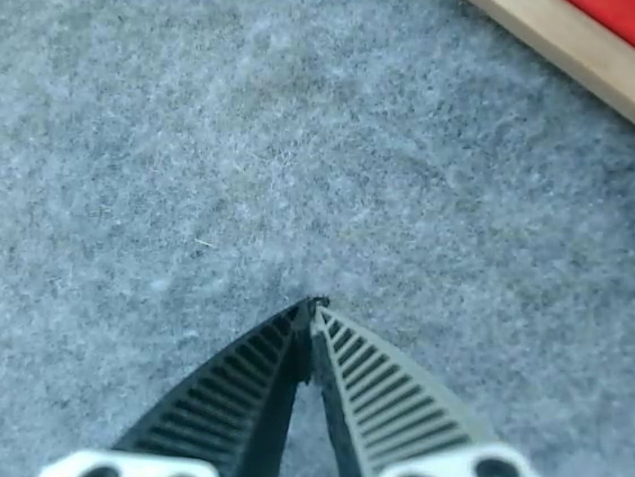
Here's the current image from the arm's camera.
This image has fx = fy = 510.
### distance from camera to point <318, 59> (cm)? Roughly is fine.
Depth: 14 centimetres.

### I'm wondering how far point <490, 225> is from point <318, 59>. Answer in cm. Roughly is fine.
They're about 7 centimetres apart.

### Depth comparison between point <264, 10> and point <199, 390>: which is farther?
My answer is point <264, 10>.

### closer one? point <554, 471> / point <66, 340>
Should be point <554, 471>.

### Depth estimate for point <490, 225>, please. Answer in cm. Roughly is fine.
It's 13 centimetres away.

